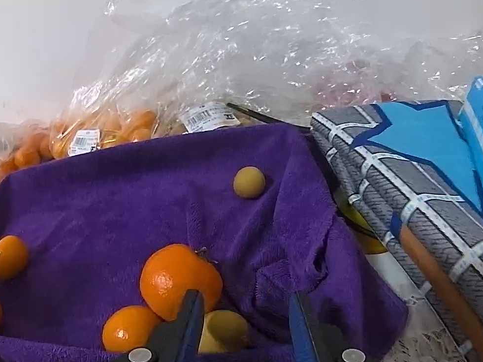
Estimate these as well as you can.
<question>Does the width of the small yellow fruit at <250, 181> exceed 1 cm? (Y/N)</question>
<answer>Y.</answer>
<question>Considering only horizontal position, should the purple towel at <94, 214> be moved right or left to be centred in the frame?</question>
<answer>Right.</answer>
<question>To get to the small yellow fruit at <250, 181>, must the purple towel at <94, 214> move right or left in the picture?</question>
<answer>Right.</answer>
